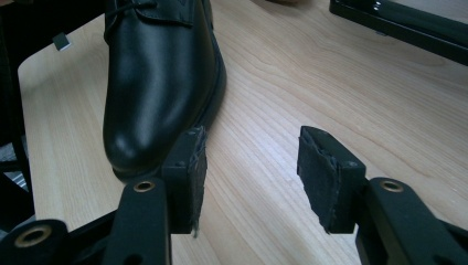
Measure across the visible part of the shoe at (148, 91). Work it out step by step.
Physical size: about 9.9 cm
Edge pixels: (107, 91), (223, 91)
Apparent size = 223 - 107 = 116 px
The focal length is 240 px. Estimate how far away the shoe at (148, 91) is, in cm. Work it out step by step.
Depth = focal length * physical size / apparent size = 240 * 9.9 / 116 = 20.5 cm
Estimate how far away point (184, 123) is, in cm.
19.0
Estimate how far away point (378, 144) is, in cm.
17.2
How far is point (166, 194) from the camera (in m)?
0.067
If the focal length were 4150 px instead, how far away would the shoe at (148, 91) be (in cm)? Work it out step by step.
Depth = focal length * physical size / apparent size = 4150 * 9.9 / 116 = 354.2 cm
